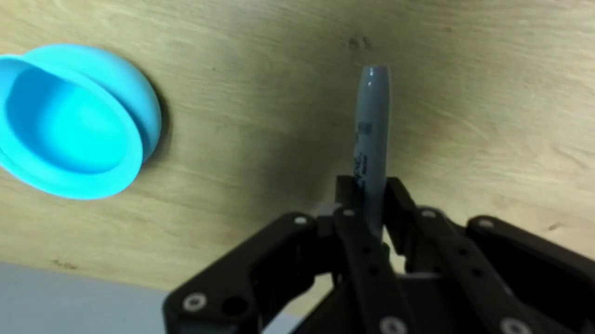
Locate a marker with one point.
[373, 120]
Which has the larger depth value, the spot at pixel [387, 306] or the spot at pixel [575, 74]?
The spot at pixel [575, 74].
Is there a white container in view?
No.
